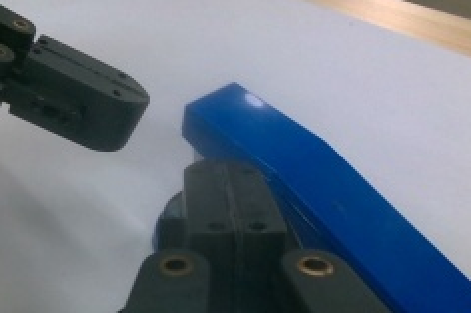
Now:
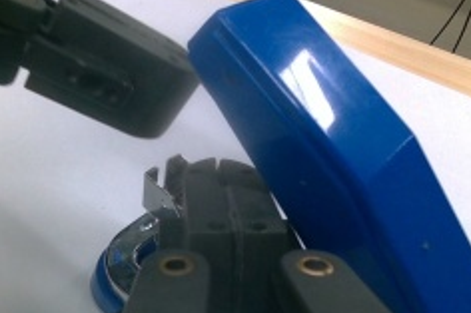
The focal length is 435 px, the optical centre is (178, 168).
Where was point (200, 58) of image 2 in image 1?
moved
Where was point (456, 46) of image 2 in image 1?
out of view
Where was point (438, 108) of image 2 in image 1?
out of view
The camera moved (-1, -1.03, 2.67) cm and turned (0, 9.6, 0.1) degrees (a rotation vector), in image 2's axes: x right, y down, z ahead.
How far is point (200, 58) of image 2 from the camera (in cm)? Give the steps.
Same point in image 1: it moved, so can't triangulate
Depth by eye ~ 10.2 cm
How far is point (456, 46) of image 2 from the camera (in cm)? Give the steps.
Same point in image 1: out of view, so can't triangulate
Depth by eye ~ 117.5 cm
